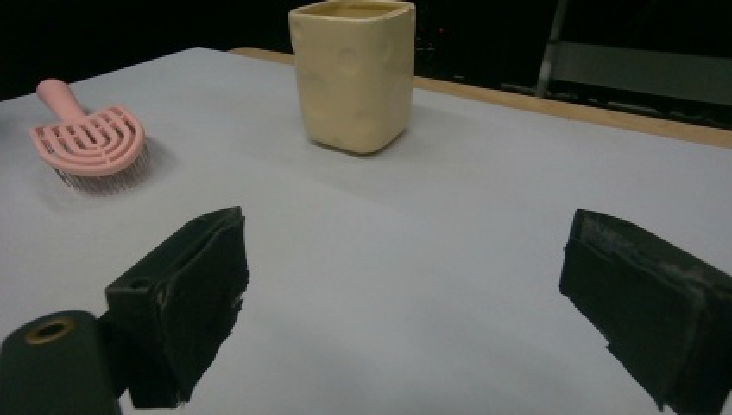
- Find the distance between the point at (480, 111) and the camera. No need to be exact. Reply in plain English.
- The point at (480, 111) sits about 40 cm away.
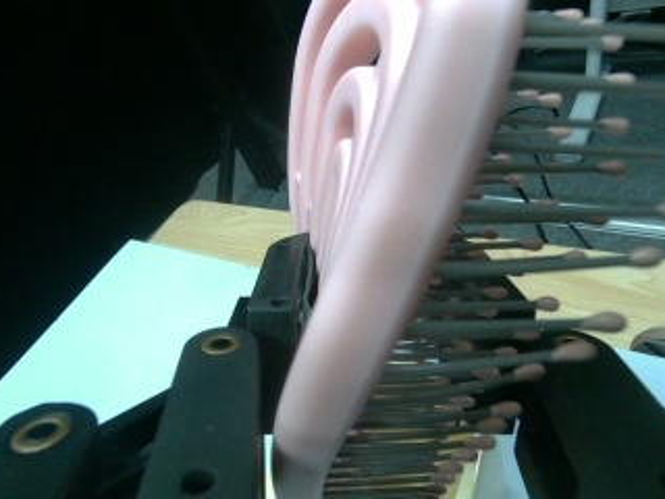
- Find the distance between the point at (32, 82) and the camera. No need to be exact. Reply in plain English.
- The point at (32, 82) sits about 95 cm away.
